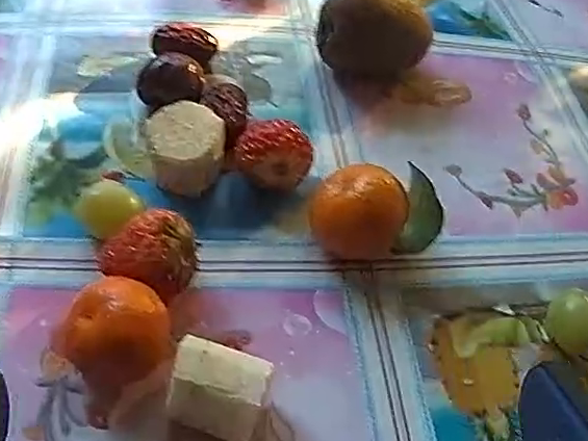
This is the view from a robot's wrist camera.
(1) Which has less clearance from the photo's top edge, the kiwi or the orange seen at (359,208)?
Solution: the kiwi
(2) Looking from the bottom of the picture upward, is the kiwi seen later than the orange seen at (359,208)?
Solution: yes
